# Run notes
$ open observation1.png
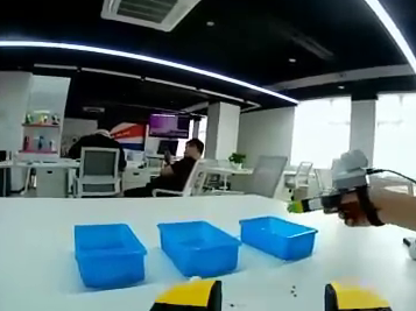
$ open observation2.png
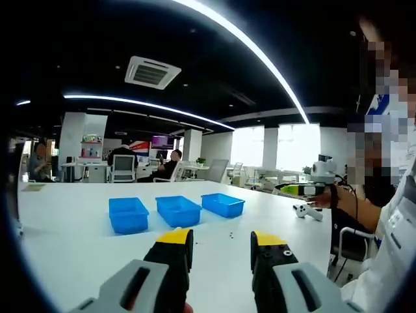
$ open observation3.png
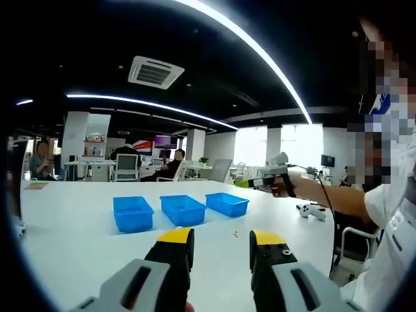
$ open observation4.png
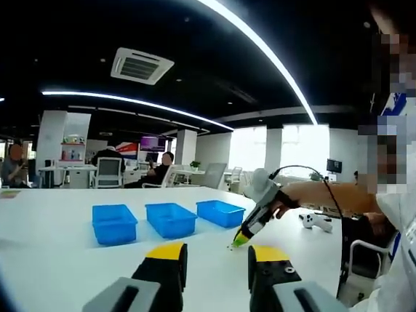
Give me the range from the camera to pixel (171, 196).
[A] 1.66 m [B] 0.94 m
[B] 0.94 m
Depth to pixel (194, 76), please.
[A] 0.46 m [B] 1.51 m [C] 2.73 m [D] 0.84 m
[C] 2.73 m
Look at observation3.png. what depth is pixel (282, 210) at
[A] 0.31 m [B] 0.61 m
[B] 0.61 m
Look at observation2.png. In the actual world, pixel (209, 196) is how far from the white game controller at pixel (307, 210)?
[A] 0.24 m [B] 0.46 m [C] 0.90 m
[B] 0.46 m
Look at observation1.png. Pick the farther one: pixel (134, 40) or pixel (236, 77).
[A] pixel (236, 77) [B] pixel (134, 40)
[A] pixel (236, 77)
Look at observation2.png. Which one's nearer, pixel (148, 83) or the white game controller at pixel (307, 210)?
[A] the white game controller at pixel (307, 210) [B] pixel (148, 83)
[A] the white game controller at pixel (307, 210)
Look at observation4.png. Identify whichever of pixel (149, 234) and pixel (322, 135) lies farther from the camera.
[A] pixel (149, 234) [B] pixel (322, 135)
[B] pixel (322, 135)
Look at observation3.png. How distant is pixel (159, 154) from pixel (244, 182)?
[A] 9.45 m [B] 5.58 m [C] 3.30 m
[C] 3.30 m
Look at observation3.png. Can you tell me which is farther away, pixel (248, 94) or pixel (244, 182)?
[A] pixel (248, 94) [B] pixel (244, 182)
[A] pixel (248, 94)
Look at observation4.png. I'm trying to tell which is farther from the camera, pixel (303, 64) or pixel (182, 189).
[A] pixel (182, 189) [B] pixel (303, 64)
[B] pixel (303, 64)
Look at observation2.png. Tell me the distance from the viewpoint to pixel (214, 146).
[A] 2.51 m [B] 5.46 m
[B] 5.46 m
